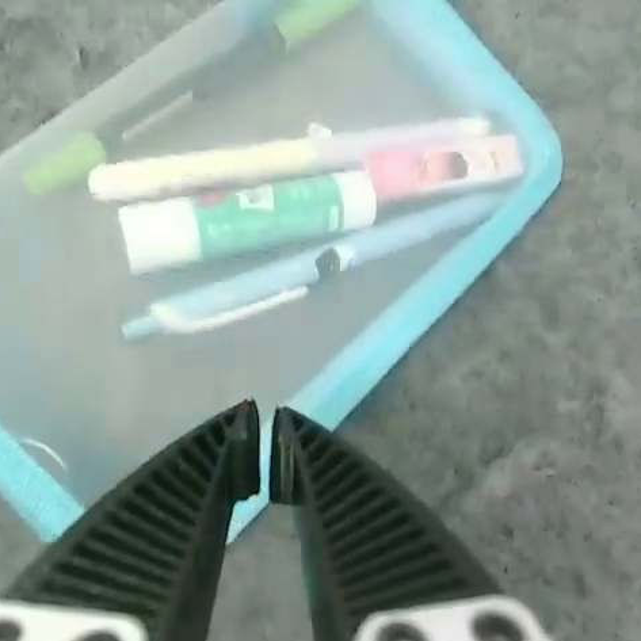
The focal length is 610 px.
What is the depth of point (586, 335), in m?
0.228
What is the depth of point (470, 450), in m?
0.210
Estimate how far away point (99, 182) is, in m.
0.206
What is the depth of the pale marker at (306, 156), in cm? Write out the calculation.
Physical size ≈ 15.0 cm
Edge pixels: (88, 187), (487, 132)
Size in the image = sqrt((487 - 88)^2 + (187 - 132)^2) = 403 px
Depth = focal length * physical size / size in the image = 610 * 15.0 / 403 = 22.7 cm
